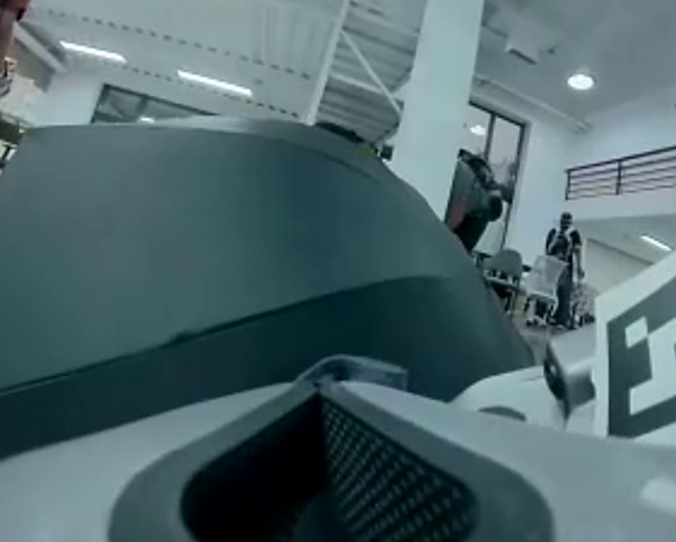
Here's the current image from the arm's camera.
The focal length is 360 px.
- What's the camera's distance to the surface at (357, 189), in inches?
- It's about 13.8 in away.
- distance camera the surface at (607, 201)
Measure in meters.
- I'd say 6.267 m.
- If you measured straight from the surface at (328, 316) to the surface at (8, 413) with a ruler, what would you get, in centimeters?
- Around 21.7 cm, point to point.
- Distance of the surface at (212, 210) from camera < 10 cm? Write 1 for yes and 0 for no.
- 0
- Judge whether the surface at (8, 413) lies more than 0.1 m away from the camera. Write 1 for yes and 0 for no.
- 1
